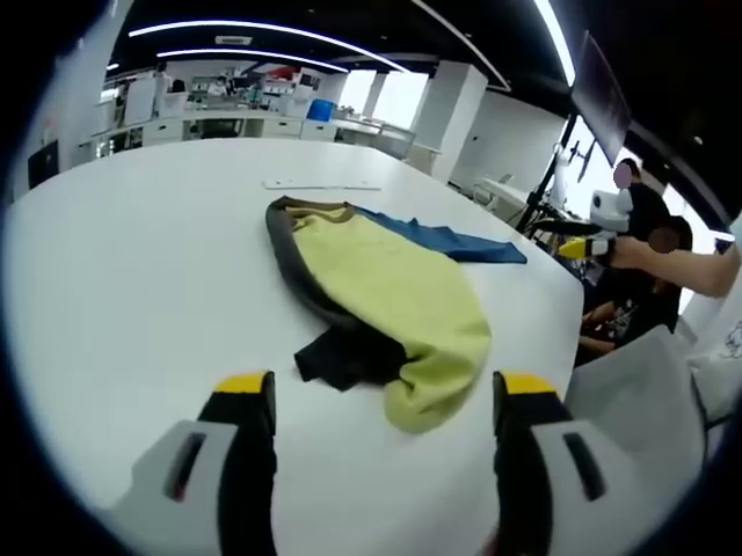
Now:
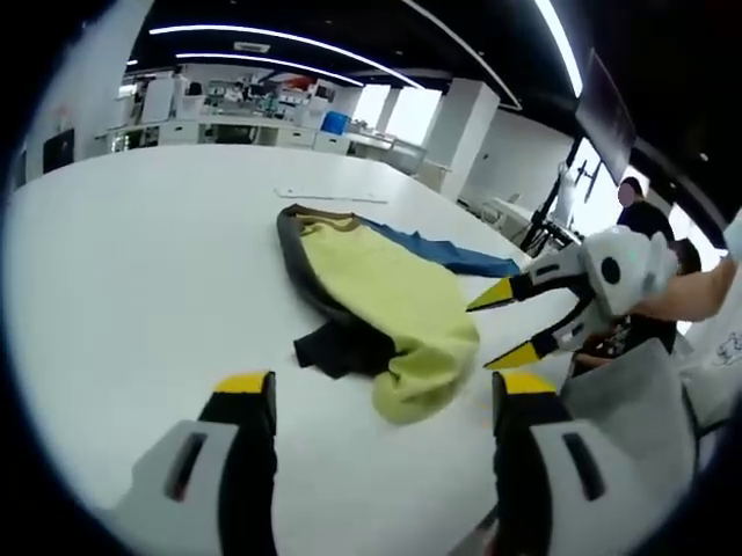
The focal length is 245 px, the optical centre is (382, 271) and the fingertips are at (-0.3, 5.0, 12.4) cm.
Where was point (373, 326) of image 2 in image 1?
[379, 329]
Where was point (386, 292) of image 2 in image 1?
[389, 289]
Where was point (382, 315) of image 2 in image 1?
[385, 315]
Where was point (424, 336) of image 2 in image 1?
[435, 338]
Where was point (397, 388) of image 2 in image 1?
[411, 398]
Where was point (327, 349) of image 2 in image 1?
[329, 357]
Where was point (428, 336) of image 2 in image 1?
[438, 337]
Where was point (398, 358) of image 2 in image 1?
[409, 364]
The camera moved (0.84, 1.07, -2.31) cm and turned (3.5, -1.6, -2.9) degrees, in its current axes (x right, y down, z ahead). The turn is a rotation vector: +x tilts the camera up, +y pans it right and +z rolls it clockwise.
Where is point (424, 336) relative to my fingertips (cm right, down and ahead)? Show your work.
In image 1: (435, 338)
Lens distortion: small
With the camera's turn undone = (435, 338) rotated by (-3.5, 1.6, 2.9) degrees = (439, 358)
Disparity in y = 358 - 336 = 22 px
Pixels from centre = 358 - 271 = 87 px
Depth = (focal length · move down - pixels from centre · move ahead) / disparity = (245 · 1.07 - 87 · (-2.31)) / 22 = (262.15 - (-200.97)) / 22 = 463.12 / 22 = 21.1 cm
Right of the camera ≈ 3.8 cm
Down from the camera ≈ 5.8 cm
From the fingertips = (right, down, depth) - fingertips = (3.8, 5.8, 21.1) - (-0.3, 5.0, 12.4) = (4.1, 0.8, 8.7) cm
If I closed now, would that point be between the fingertips? no
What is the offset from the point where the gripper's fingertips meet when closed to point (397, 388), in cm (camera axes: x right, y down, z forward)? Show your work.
In image 1: (411, 398)
Lens distortion: too large to triangulate
Depth by eye ≈ 17.8 cm
Right of the camera ≈ 1.2 cm
Down from the camera ≈ 9.3 cm
From the fingertips = (right, down, depth) - fingertips = (1.2, 9.3, 17.8) - (-0.3, 5.0, 12.4) = (1.5, 4.3, 5.4) cm
If I closed now, would that point be between the fingertips? no
